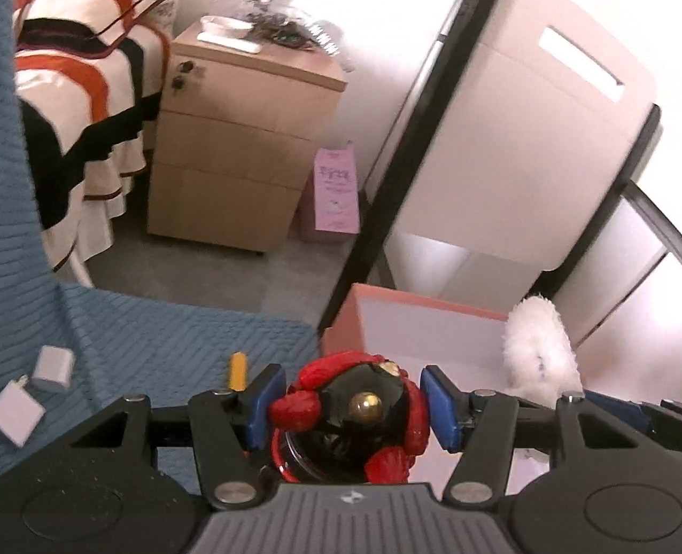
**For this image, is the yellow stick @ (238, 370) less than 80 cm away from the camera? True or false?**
True.

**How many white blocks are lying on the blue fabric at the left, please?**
There are two white blocks on the blue fabric.

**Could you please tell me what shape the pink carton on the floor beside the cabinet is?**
It is a rectangular box shape.

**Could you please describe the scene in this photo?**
A black gripper with blue pads is holding a shiny red and black object above a surface covered in quilted blue fabric. To the right there is a pale bin with a pinkish rim and a fluffy white object, with a light-coloured panel on a dark frame behind it. In the background are a wooden drawer cabinet, a pink box on the floor and striped fabric.

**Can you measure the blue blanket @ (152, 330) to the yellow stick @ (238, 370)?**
Around 12 cm.

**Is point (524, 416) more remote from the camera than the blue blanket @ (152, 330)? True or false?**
False.

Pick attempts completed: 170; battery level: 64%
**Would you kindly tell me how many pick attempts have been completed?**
170 pick attempts.

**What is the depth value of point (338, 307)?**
Around 53 cm.

